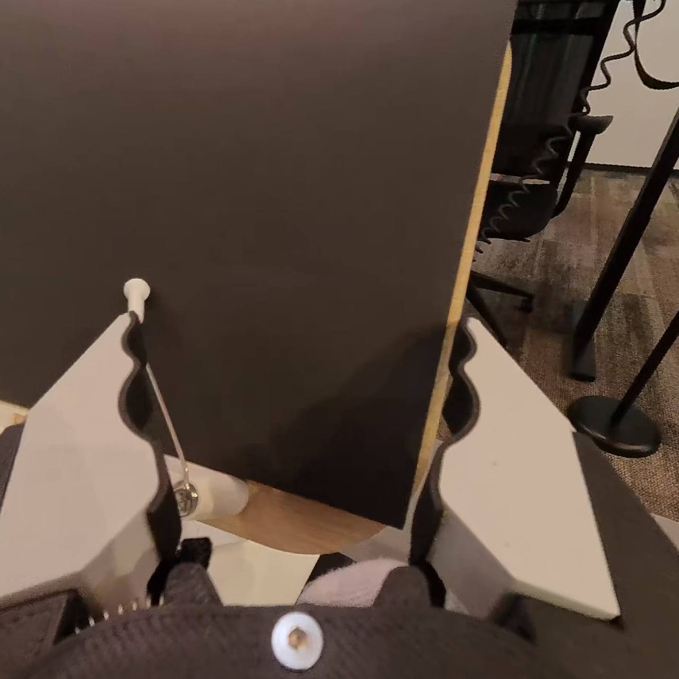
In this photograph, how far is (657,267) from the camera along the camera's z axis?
92.94 inches

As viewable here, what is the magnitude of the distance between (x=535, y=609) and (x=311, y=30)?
0.694ft

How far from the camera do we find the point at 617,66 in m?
3.319

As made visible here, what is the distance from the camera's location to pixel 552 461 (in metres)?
0.083

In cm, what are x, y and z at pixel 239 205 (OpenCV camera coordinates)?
(-4.3, -5.6, 17.3)

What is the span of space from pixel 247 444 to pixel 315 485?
2.9 centimetres

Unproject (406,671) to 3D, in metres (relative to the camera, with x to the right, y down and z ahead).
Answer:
(0.007, 0.038, 0.047)

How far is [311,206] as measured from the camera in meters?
0.165

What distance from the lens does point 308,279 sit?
0.522 feet

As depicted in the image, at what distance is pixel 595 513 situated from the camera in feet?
0.241

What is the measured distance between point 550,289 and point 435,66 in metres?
2.211

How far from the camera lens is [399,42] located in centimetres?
17.1

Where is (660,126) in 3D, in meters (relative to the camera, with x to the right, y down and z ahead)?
(2.339, -1.570, 3.447)

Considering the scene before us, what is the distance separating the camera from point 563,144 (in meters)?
1.605

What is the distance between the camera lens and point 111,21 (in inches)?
8.10

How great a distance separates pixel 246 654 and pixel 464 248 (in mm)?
134
